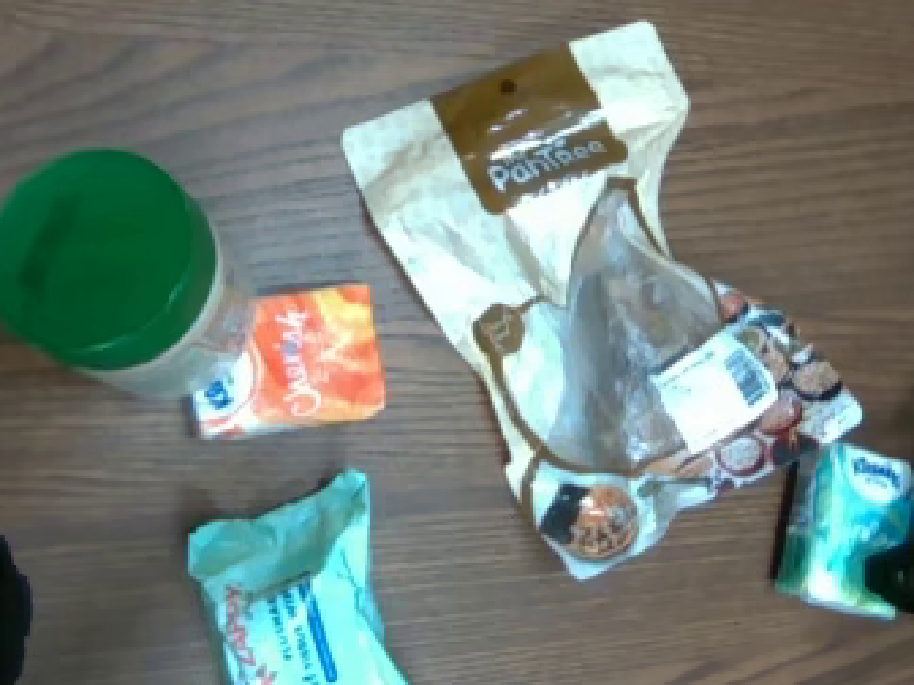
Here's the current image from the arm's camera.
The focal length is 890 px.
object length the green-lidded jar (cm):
9.6
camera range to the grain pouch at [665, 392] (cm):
37.7
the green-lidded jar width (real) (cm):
6.2
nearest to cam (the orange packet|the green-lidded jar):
green-lidded jar
